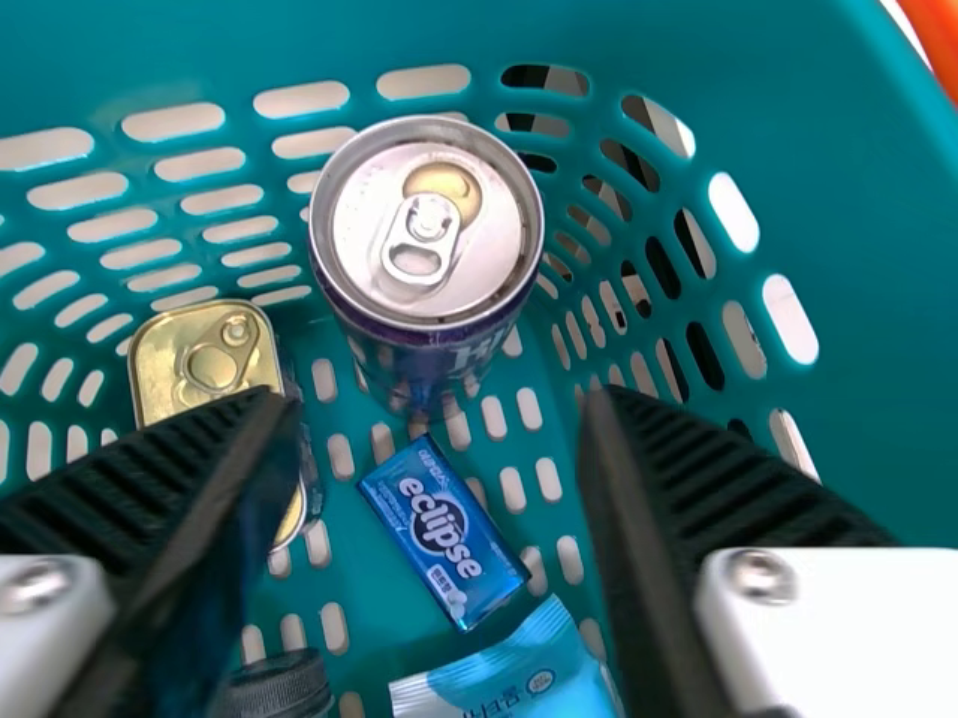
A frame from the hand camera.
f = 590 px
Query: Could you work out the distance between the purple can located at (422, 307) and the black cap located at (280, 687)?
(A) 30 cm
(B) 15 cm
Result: (B) 15 cm
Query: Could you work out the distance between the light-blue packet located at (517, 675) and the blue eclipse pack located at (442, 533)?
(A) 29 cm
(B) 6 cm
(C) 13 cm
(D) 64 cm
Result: (B) 6 cm
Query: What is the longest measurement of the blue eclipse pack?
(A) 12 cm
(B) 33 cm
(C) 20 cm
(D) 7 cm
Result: (D) 7 cm
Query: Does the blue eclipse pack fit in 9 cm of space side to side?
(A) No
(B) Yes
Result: (B) Yes
